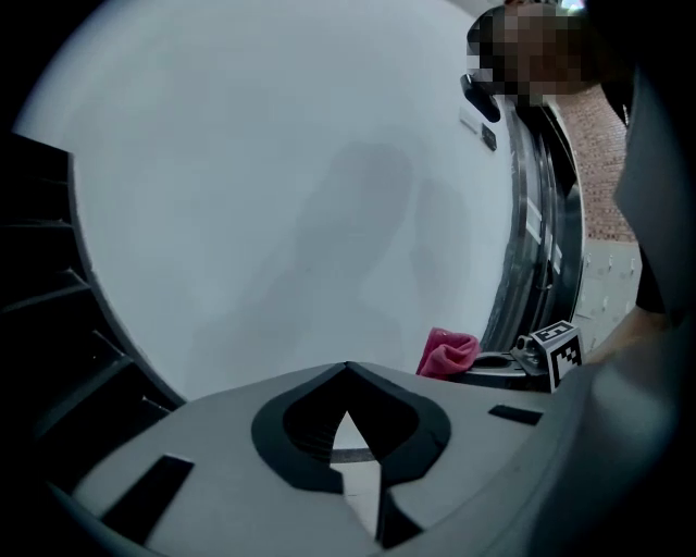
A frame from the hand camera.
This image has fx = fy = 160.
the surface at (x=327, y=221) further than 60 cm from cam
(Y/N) N
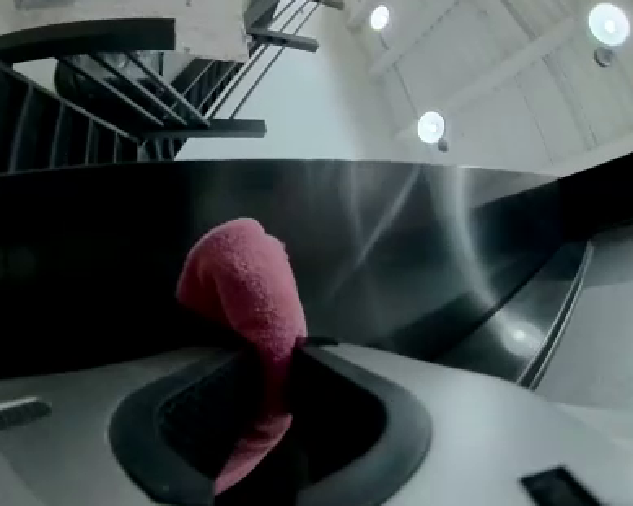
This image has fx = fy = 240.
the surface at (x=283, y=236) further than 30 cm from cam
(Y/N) N
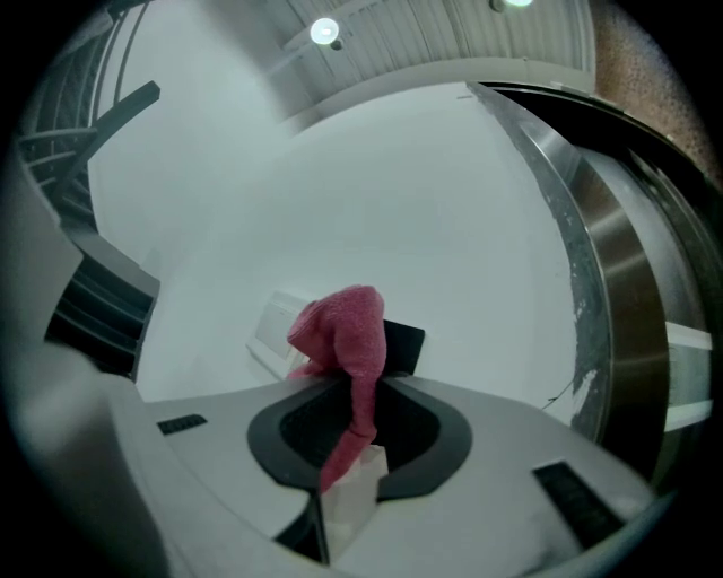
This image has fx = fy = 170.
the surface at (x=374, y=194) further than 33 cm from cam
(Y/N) N
